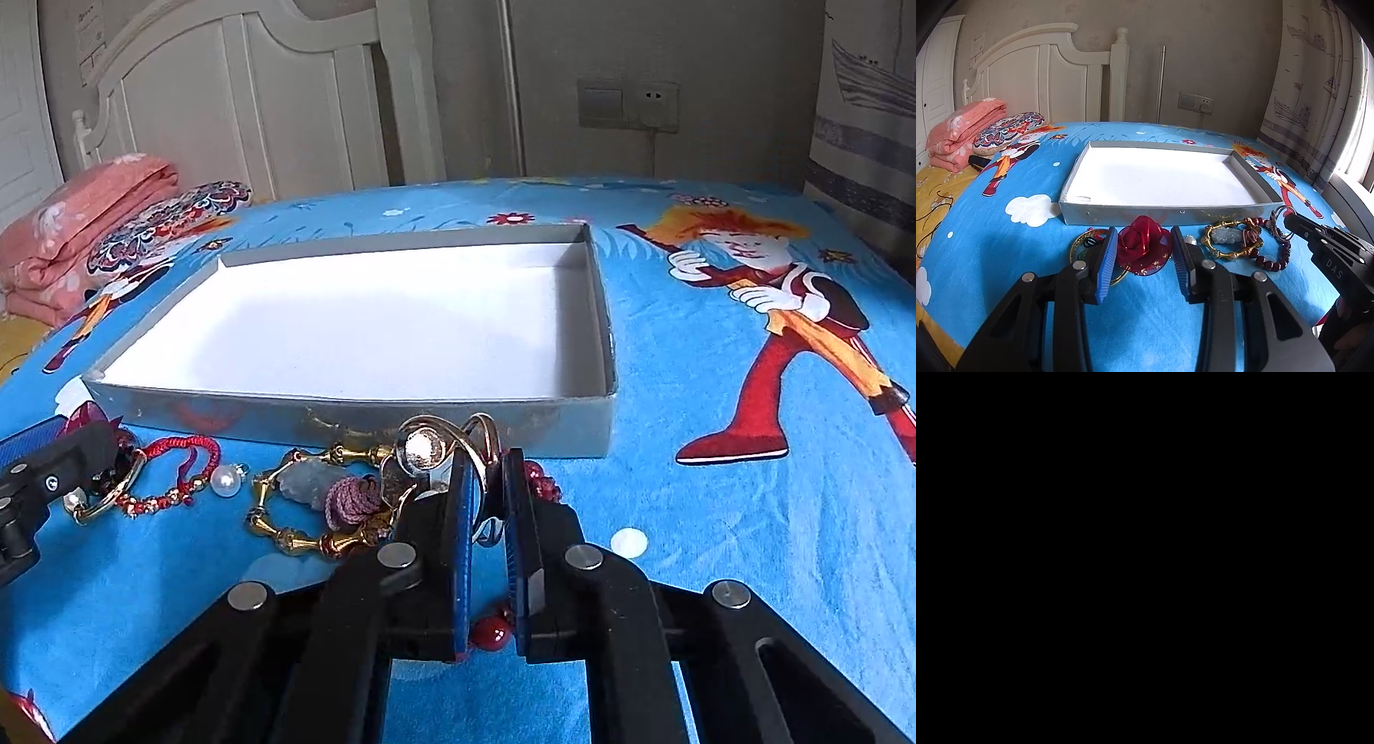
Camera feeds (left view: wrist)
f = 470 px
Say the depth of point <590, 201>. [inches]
16.7
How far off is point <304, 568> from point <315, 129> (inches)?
37.8
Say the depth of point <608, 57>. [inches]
25.0
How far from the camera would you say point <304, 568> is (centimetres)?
15.5
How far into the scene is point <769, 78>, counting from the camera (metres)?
0.536
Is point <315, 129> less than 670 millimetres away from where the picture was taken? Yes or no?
no
